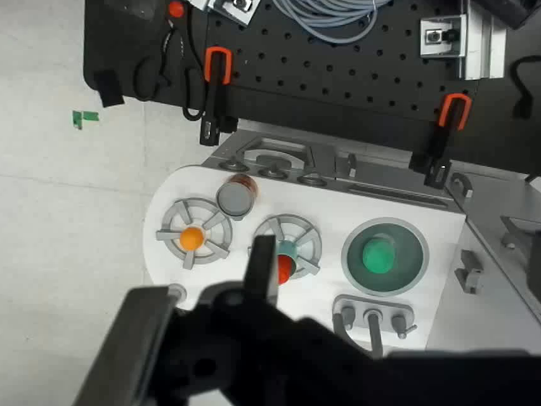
does the camera sit more than 200 cm from the sink at (x=385, y=221)
[A] No
[B] Yes
[A]
Tell me if pixel (x=221, y=163) is farther away than pixel (x=376, y=77).
[A] Yes
[B] No
[A]
The sink at (x=385, y=221) and pixel (x=174, y=238): distance?
[A] 41.6 cm
[B] 82.1 cm
[A]
With pixel (x=174, y=238) as zero, what's the depth of pixel (x=23, y=6)?
[A] 24.1 cm
[B] 42.1 cm
[C] 13.8 cm
[B]
Tell me the depth offset from pixel (x=385, y=44) to pixel (x=466, y=261).
[A] 23.4 cm
[B] 50.3 cm
[A]
